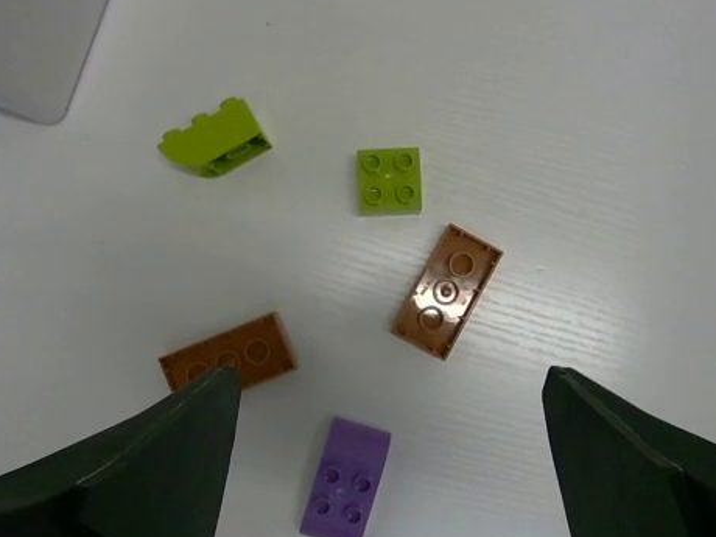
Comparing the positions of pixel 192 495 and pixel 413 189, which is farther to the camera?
pixel 413 189

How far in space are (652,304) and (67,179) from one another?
0.316 meters

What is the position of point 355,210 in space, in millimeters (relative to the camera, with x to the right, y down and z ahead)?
(-1, -30, 325)

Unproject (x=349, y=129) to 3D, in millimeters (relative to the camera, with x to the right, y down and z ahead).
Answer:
(-4, -73, 327)

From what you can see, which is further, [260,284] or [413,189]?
[260,284]

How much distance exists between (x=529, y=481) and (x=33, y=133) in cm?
31.9

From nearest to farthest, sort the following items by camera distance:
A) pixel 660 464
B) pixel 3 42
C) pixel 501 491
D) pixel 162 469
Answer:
pixel 660 464
pixel 162 469
pixel 3 42
pixel 501 491

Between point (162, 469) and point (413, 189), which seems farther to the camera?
point (413, 189)

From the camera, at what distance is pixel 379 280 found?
322mm

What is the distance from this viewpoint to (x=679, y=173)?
318mm

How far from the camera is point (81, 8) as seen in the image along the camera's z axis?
316mm

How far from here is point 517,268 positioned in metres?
0.319

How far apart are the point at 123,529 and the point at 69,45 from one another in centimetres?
29.5

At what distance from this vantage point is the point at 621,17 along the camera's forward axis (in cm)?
32.3

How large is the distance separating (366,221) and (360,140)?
4.3 cm

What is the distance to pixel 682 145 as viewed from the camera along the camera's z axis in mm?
318

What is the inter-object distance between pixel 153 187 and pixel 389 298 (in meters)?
0.137

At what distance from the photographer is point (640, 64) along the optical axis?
1.055 ft

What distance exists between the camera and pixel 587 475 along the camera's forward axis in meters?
0.112

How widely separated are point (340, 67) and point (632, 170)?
0.165m

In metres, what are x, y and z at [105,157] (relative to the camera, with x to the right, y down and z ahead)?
(-0.132, -0.058, 0.332)

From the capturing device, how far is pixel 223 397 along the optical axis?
0.137m

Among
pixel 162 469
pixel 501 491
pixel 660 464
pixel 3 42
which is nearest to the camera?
pixel 660 464
